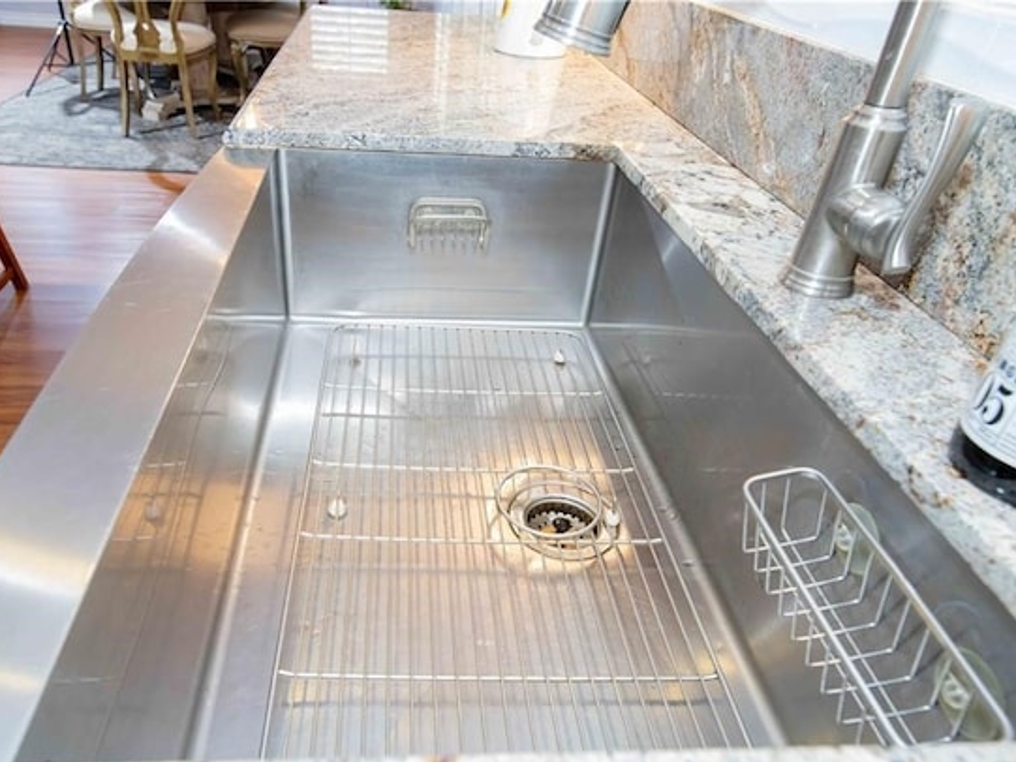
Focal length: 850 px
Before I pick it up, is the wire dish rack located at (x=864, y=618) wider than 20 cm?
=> no
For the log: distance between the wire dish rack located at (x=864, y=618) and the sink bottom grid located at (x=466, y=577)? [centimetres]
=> The distance from the wire dish rack located at (x=864, y=618) to the sink bottom grid located at (x=466, y=577) is 30.9 cm.
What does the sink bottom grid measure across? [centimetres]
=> Measured across, the sink bottom grid comes to 40.7 cm.
